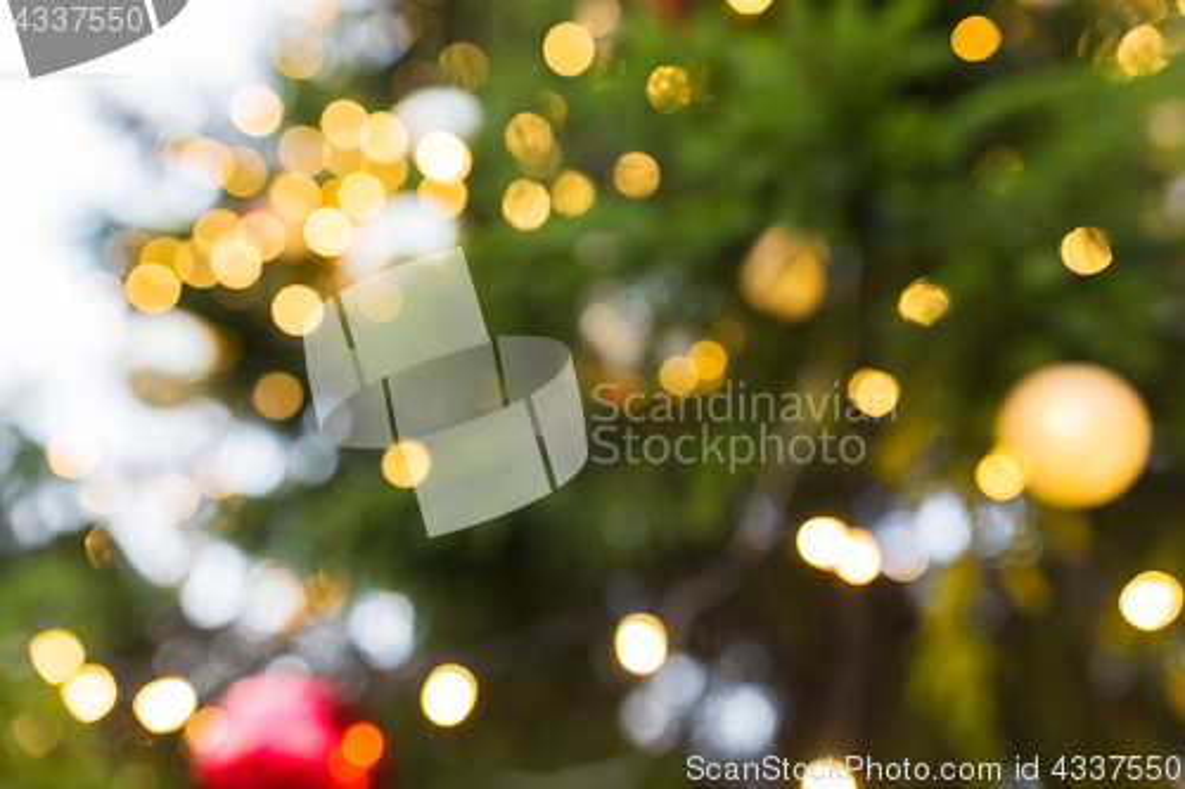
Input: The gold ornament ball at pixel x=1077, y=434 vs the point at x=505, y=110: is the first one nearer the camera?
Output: yes
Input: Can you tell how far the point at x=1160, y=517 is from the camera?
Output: 46.3 cm
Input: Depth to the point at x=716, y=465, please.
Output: 50.1 cm
